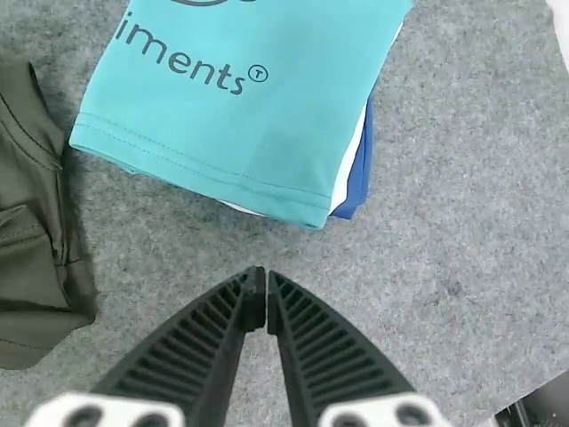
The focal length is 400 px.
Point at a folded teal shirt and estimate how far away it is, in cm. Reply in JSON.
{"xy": [258, 107], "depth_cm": 22.6}
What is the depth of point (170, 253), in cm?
25.7
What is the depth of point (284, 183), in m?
0.219
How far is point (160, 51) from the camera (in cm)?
22.1
